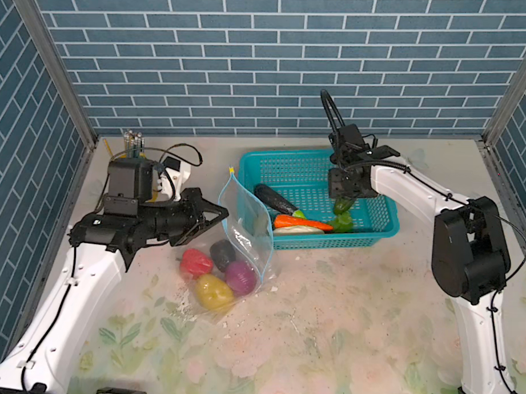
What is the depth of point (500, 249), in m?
0.603
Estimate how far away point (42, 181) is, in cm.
102.3
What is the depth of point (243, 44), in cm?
102.9
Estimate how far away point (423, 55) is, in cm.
106.2
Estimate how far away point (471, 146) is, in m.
1.232
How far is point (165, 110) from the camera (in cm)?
120.1
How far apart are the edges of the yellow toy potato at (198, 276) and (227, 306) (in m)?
0.087
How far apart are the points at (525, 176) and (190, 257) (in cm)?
89.2
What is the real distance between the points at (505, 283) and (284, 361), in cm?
44.7
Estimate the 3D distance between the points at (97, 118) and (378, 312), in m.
0.930
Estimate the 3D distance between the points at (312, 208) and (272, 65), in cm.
38.2
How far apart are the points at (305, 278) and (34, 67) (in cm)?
80.9
